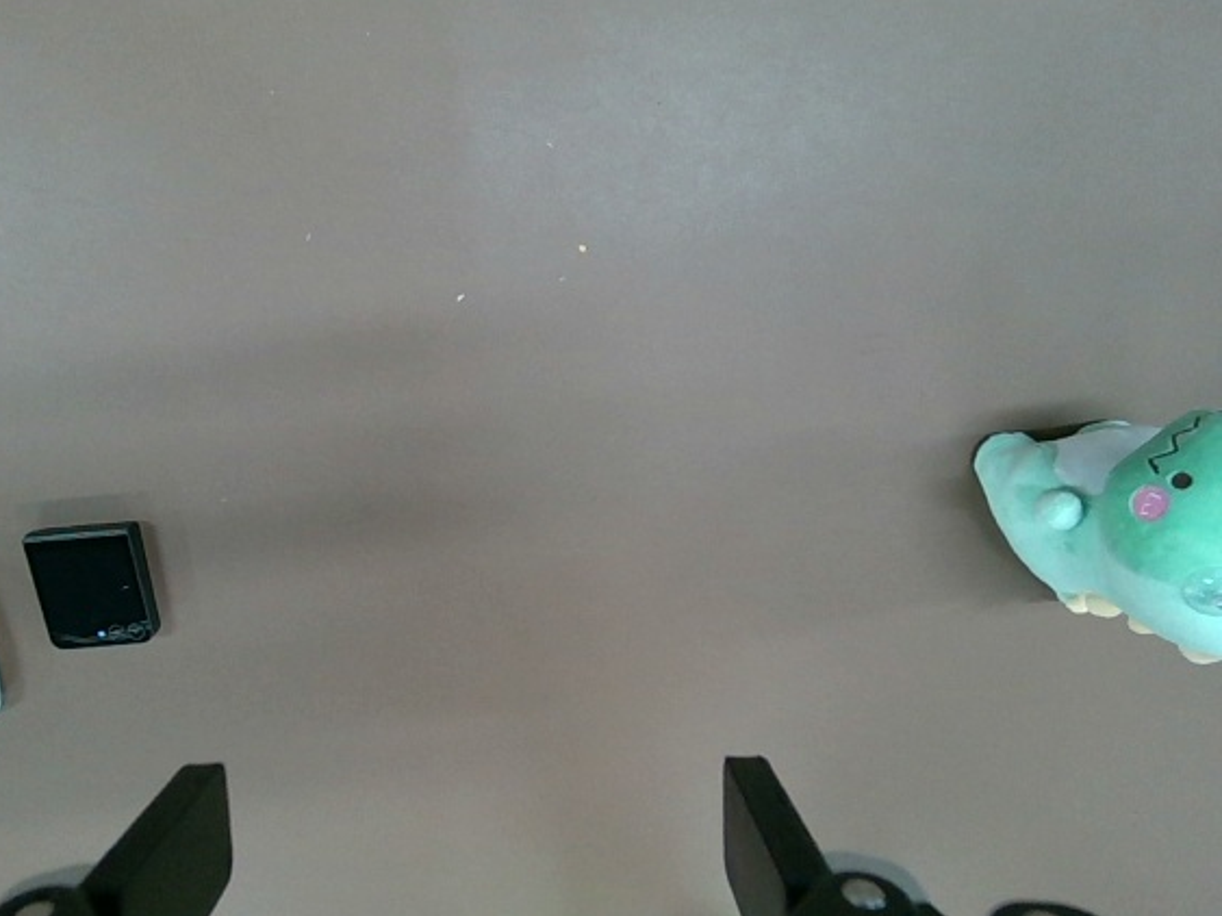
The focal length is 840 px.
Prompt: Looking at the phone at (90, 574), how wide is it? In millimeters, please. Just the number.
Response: 77

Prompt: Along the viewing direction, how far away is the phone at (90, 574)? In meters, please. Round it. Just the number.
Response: 0.55

